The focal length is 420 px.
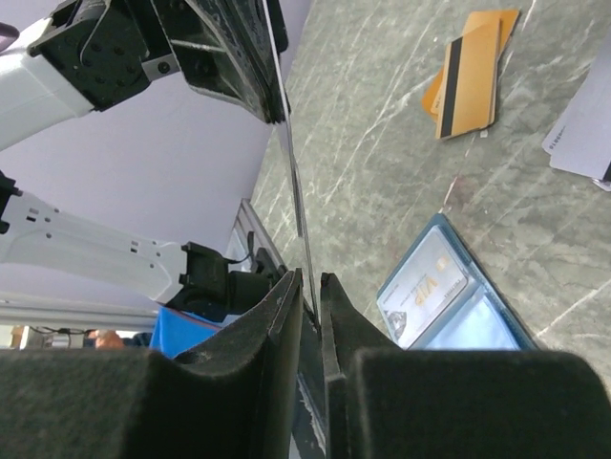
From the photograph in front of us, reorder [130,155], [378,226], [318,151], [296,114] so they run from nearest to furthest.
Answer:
1. [378,226]
2. [318,151]
3. [296,114]
4. [130,155]

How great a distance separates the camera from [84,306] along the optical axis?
835 mm

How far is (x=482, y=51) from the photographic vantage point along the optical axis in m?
0.31

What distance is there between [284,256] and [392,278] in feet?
0.87

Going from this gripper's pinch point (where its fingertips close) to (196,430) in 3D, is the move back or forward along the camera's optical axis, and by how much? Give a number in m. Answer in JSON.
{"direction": "back", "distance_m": 0.109}

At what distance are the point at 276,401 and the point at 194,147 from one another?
76.0 centimetres

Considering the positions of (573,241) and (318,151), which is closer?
(573,241)

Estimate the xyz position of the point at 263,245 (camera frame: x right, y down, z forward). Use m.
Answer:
(-0.071, 0.026, 0.705)

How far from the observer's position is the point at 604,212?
216 mm

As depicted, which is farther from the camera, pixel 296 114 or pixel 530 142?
pixel 296 114

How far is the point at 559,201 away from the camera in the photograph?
0.24 metres

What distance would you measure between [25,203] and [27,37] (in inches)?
7.58

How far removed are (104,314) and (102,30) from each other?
0.70 m

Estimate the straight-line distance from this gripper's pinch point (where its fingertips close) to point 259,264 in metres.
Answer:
0.51

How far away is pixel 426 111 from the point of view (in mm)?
370

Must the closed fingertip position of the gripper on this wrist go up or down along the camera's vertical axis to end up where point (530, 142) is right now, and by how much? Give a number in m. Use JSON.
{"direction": "up", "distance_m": 0.076}

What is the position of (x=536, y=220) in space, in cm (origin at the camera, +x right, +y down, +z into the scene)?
(14.5, -0.6, 25.3)

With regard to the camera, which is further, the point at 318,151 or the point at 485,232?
the point at 318,151

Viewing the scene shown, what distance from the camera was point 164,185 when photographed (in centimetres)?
79.3

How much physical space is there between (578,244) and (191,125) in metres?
0.68

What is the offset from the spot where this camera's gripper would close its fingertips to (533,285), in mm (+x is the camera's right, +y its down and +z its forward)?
(138, 16, 98)

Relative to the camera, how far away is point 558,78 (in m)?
0.26

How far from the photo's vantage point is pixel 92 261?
465 mm

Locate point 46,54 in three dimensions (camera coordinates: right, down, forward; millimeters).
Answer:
(-172, -116, 281)

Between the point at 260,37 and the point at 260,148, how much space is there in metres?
0.67

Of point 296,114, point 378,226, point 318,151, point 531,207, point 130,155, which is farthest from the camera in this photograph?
point 130,155

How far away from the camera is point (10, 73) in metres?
0.29
